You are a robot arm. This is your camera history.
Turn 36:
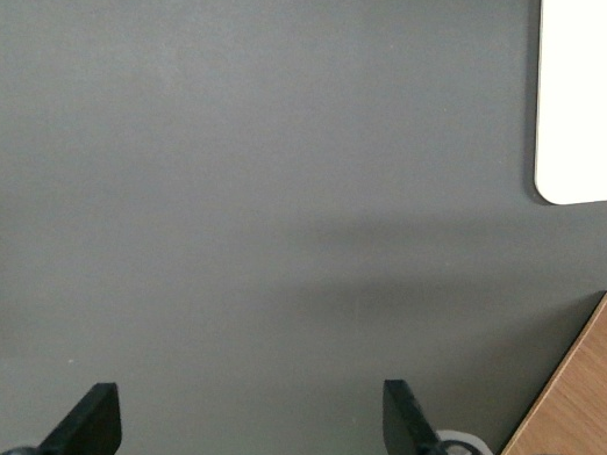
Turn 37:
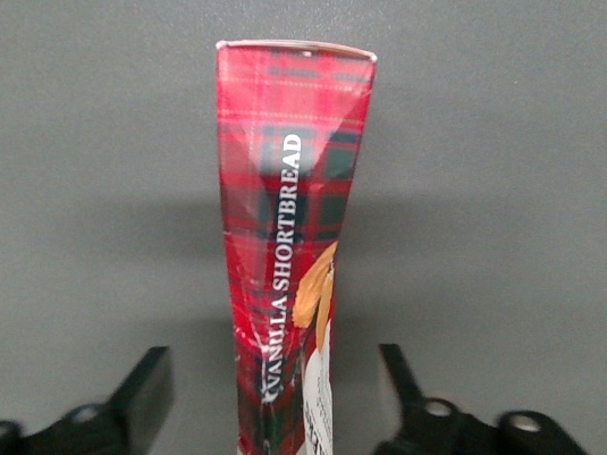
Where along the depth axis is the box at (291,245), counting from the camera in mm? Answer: 113
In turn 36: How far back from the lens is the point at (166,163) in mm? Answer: 518
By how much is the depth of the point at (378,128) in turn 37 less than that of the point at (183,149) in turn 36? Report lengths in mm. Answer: 299
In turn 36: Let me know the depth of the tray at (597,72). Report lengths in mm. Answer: 506
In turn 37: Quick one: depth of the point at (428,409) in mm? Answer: 110
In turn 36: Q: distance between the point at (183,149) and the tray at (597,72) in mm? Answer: 462
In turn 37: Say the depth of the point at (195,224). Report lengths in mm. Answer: 223
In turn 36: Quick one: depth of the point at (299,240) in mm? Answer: 545
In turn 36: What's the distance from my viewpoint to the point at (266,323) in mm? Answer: 570
